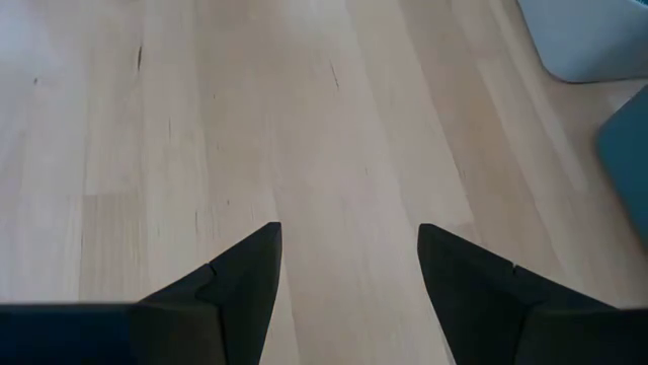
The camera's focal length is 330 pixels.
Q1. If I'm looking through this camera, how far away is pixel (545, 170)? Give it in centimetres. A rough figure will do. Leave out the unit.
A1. 25

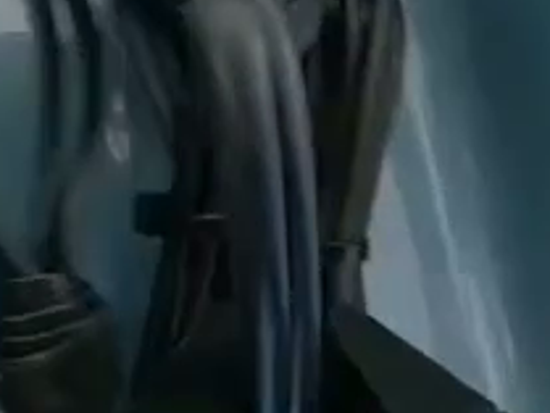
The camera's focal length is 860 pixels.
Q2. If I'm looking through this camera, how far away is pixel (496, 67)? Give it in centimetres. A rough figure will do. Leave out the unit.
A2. 15

